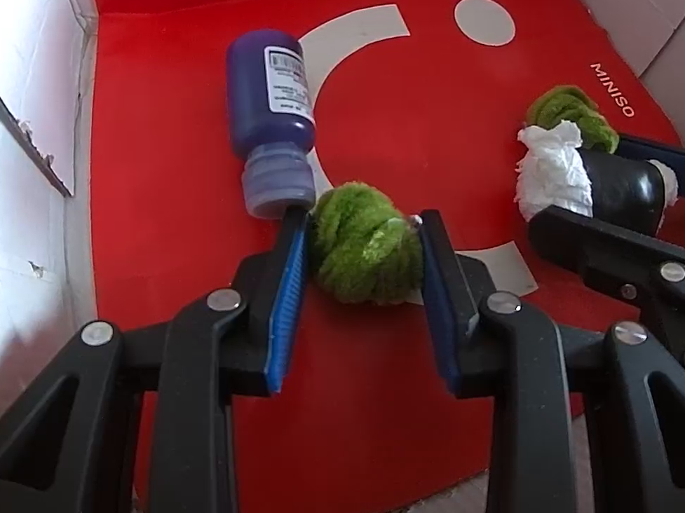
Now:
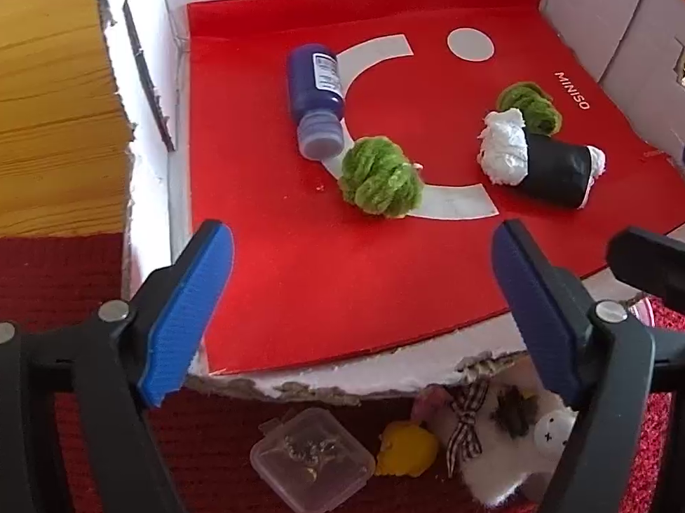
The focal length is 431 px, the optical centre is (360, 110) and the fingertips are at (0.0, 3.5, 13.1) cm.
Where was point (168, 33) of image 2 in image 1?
[64, 12]
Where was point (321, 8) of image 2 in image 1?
out of view
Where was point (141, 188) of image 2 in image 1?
out of view
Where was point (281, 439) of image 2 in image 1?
out of view
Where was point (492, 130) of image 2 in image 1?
[540, 159]
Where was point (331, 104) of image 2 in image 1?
[294, 133]
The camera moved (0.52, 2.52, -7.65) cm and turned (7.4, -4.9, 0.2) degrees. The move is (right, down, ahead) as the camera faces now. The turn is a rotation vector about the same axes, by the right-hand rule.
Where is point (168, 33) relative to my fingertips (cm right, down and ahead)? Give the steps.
Same point in image 1: (64, 12)
Lens distortion: too large to triangulate
Estimated depth ≈ 22.9 cm
Right of the camera ≈ -11.1 cm
Down from the camera ≈ -4.5 cm
Offset = (right, down, depth) − fingertips = (-11.1, -4.5, 22.9) − (0.0, 3.5, 13.1) = (-11.1, -8.0, 9.8) cm
If I closed now, would that point be between the fingertips? no
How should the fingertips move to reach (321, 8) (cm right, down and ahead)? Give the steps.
Same point in image 1: out of view, so can't triangulate
Estimated depth ≈ 26.4 cm
Right of the camera ≈ -2.5 cm
Down from the camera ≈ -6.4 cm
Offset = (right, down, depth) − fingertips = (-2.5, -6.4, 26.4) − (0.0, 3.5, 13.1) = (-2.5, -9.9, 13.3) cm
If I closed now, would that point be between the fingertips? no
